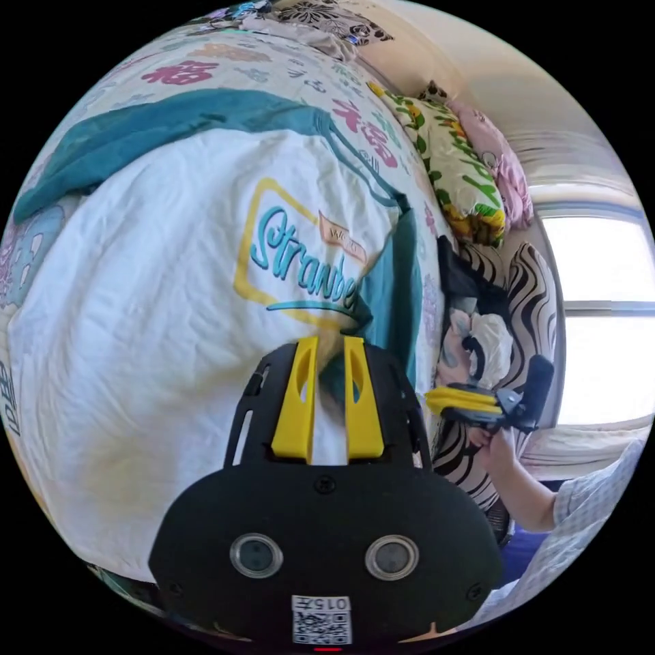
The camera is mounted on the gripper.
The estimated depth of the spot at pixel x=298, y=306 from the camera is 17.9 centimetres.
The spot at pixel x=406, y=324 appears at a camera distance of 27.8 centimetres.
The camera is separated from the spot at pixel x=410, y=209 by 31.8 centimetres.
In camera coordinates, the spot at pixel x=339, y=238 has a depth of 21.8 centimetres.
